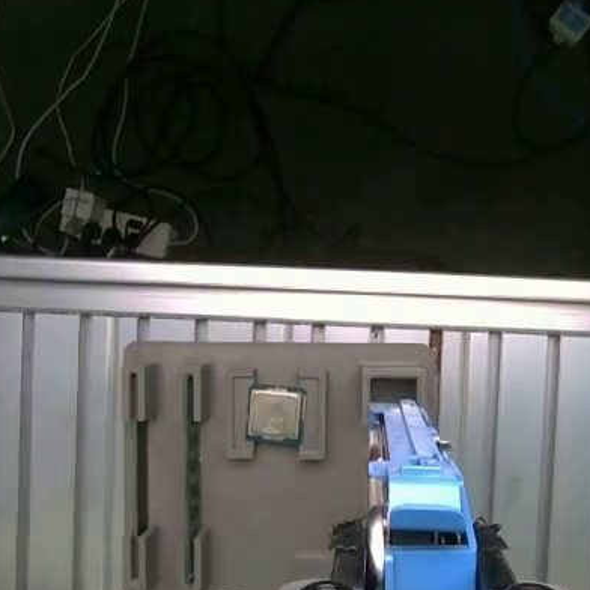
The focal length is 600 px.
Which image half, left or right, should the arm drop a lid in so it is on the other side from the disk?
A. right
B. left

B

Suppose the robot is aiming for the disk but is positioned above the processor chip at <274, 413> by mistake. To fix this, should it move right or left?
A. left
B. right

B

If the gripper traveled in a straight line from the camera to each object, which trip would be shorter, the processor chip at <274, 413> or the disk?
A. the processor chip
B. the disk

B

